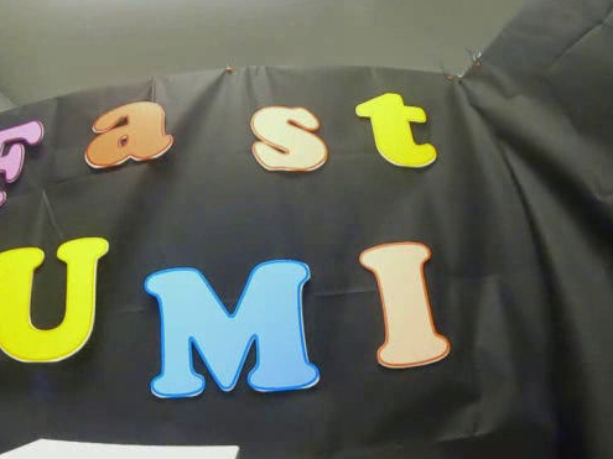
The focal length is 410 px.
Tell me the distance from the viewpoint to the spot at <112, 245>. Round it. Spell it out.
eighty centimetres
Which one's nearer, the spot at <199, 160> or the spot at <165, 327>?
the spot at <165, 327>
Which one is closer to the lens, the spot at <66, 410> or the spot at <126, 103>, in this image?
the spot at <66, 410>
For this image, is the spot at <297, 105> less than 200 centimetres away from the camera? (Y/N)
Y
